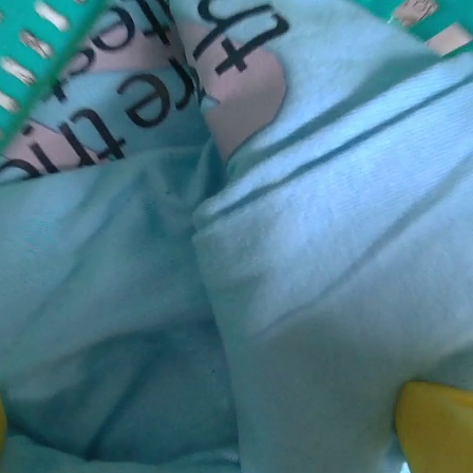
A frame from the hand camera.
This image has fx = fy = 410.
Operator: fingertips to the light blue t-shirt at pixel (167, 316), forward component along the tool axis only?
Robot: 21 millimetres
